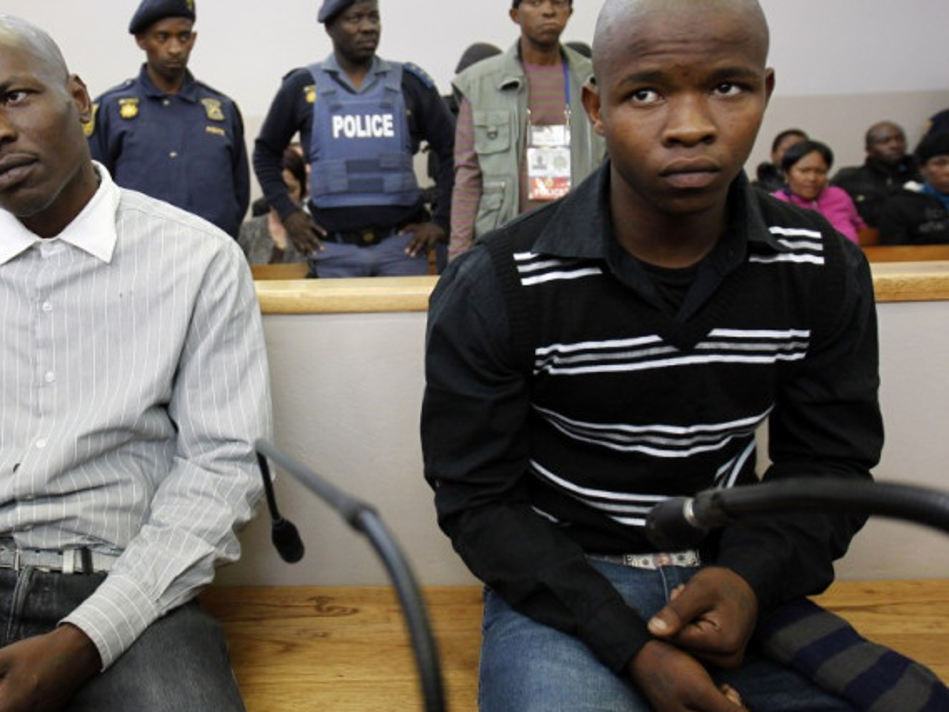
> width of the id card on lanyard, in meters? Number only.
0.11
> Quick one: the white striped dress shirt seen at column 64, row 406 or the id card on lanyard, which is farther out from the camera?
id card on lanyard
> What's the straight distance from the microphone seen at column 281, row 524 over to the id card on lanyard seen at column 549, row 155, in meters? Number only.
1.71
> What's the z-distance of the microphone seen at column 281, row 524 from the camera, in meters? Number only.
1.41
